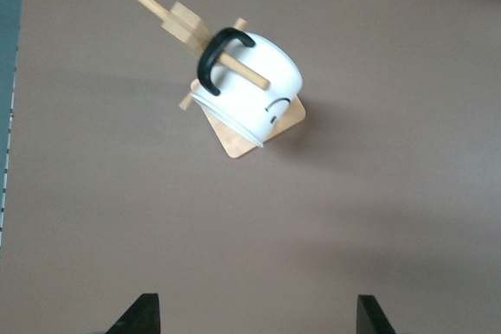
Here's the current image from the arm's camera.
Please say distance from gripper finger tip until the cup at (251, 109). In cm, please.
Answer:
21.4 centimeters
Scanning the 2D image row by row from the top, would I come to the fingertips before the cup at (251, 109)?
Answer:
no
